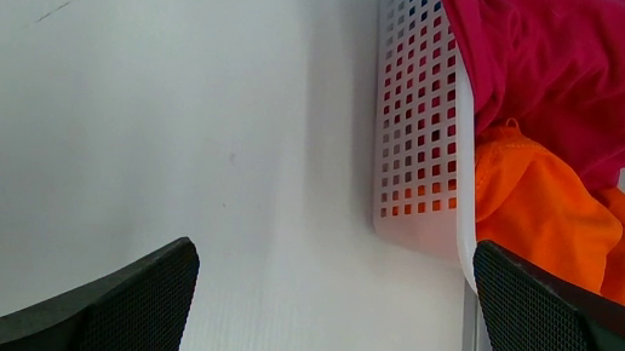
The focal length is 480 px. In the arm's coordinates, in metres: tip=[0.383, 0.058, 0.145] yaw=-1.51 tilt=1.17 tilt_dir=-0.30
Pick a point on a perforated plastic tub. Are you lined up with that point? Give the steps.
Perforated plastic tub: at (424, 145)
Going straight down, the gripper lands at: (174, 258)
Error right in the picture: about 0.124 m
Error up in the picture: about 0.070 m
Picture right, in the arm's axes = (cos(yaw), sin(yaw)) = (cos(-1.51), sin(-1.51)) = (0.061, -0.998)
Picture up, in the arm's axes = (-sin(yaw), cos(yaw)) = (0.998, 0.061)
Move = error right * picture right + error up * picture up = 0.124 * (0.061, -0.998) + 0.070 * (0.998, 0.061) = (0.077, -0.119) m
Target = tip + move = (0.383, 0.058) + (0.077, -0.119) = (0.460, -0.061) m
Length of the move = sqrt(0.077^2 + (-0.119)^2) = 0.142 m
Lined up (within 0.02 m)? 0.142 >= 0.02, so no
